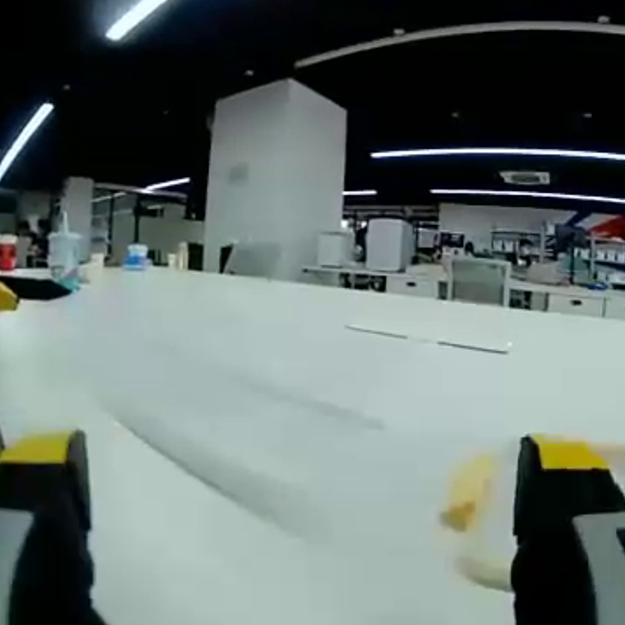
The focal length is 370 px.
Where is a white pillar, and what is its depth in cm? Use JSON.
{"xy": [276, 157], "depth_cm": 336.7}
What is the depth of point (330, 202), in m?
3.96
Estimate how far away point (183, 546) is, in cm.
13.7
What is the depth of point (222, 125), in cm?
377.8
